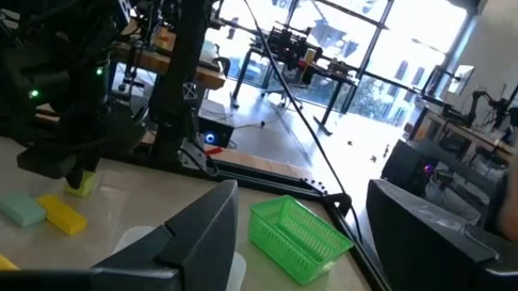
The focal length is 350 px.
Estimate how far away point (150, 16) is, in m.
1.645
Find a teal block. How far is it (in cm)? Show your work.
Location: (14, 204)
Edge pixels: (12, 218), (29, 196)
Apparent size = √((29 - 12)² + (218 - 196)²) = 28 px
Physical size ≈ 3.5 cm
Depth = focal length · physical size / apparent size = 350 · 3.5 / 28 = 43.8 cm
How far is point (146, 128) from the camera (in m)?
0.499
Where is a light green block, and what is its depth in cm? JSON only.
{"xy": [84, 190], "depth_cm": 51.8}
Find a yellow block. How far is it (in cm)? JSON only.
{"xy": [63, 216], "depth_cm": 45.2}
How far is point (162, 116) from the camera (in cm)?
63.5
